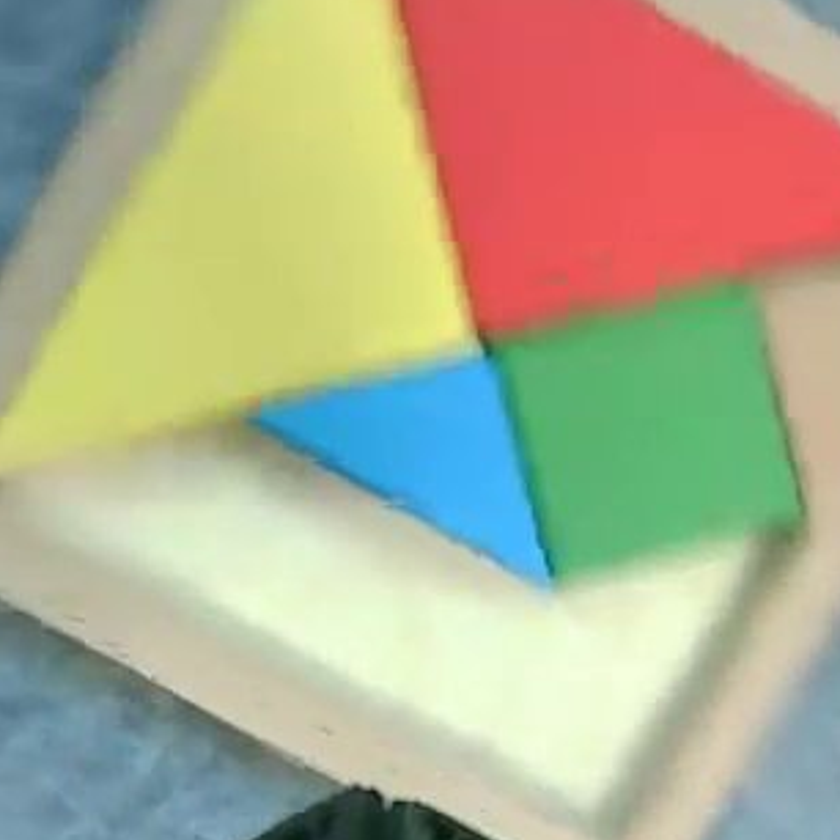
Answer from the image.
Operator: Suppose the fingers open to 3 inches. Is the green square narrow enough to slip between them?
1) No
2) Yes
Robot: 2
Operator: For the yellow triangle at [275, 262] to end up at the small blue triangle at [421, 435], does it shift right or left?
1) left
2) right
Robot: 2
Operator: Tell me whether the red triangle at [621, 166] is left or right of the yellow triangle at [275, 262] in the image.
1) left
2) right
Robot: 2
